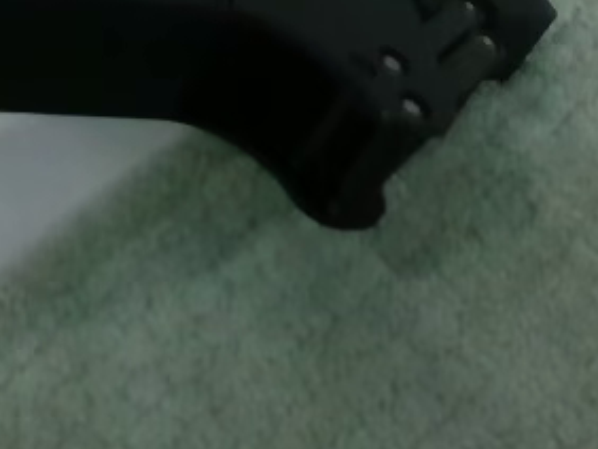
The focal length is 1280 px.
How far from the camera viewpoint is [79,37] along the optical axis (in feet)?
0.597

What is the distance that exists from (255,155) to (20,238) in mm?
62

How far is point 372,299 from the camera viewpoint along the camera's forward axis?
0.774 feet

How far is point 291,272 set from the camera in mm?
241

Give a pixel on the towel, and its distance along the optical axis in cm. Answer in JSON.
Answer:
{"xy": [582, 346], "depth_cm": 22.7}

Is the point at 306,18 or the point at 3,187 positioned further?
the point at 3,187

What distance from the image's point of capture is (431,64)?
213 mm

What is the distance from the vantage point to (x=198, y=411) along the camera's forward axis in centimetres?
22.9

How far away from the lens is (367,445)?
22.2 cm

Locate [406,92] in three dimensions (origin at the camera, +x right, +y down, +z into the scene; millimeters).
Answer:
(17, -21, 205)

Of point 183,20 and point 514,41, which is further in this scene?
point 514,41

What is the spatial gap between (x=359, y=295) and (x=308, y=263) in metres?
0.012

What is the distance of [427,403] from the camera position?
22.5 cm

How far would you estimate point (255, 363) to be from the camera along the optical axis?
0.232 m

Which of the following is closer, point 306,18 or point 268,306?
point 306,18

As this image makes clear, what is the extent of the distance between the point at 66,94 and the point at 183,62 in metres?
0.019

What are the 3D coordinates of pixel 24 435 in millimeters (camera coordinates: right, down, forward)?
(-48, 37, 231)

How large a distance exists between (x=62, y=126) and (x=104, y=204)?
0.089 ft
